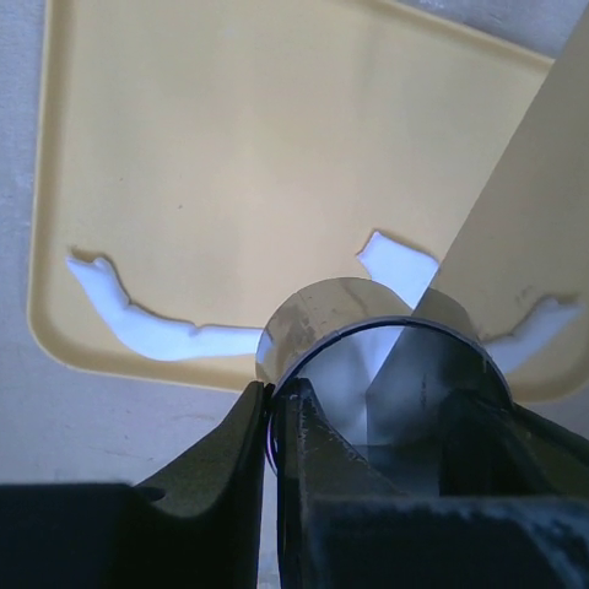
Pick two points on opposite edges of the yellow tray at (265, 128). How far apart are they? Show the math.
Physical size ~ 22.4 cm
Edge pixels: (37, 178), (473, 205)
Size in pixels = sqrt((473 - 37)**2 + (205 - 178)**2) = 437 px
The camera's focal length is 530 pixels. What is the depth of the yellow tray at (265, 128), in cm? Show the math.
Depth = focal length * physical size / size in pixels = 530 * 22.4 / 437 = 27.2 cm
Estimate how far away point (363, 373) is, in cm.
15.1
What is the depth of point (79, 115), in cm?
23.8
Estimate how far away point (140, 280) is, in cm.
28.3
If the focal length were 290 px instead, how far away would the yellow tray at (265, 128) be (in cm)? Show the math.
Depth = focal length * physical size / size in pixels = 290 * 22.4 / 437 = 14.9 cm
